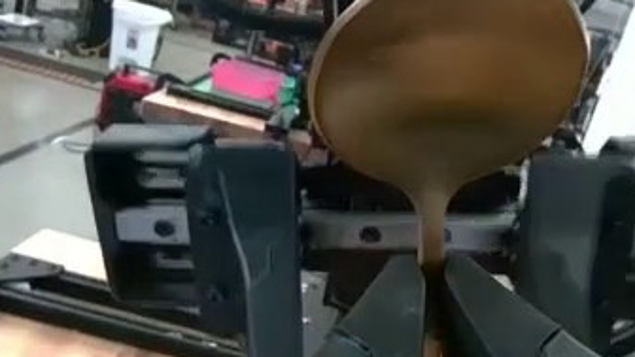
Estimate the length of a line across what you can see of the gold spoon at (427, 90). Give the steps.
Actual size: about 3.4 cm
Edges: (335, 21), (519, 159)
Size in the image = sqrt((519 - 335)^2 + (159 - 21)^2) = 230 px
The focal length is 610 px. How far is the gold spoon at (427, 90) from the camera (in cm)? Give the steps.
Distance = focal length * actual size / size in the image = 610 * 3.4 / 230 = 9.0 cm
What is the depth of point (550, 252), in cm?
16.2
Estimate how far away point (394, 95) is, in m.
0.088
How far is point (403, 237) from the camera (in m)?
0.183
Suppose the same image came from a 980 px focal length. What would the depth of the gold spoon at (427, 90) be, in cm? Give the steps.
Distance = focal length * actual size / size in the image = 980 * 3.4 / 230 = 14.5 cm
